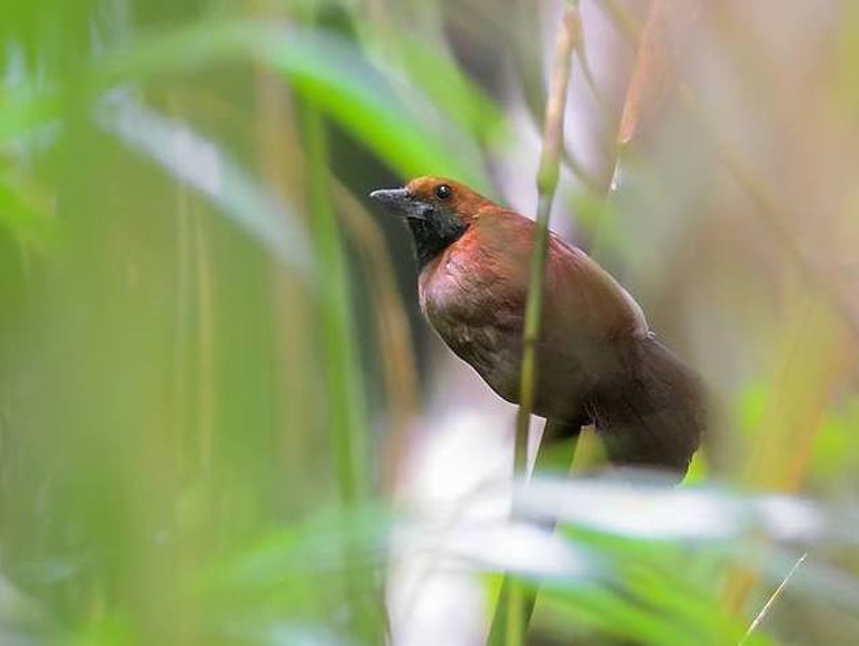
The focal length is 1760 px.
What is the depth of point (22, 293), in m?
0.928
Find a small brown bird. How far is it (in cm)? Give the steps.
Pixel: (573, 330)
Endpoints: (374, 191), (693, 450)
Apparent size = √((693 - 374)² + (450 - 191)²) = 411 px
Physical size ≈ 16.5 cm
Depth = focal length · physical size / apparent size = 1760 · 16.5 / 411 = 70.7 cm
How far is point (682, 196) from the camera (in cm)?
93.3
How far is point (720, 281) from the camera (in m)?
0.964
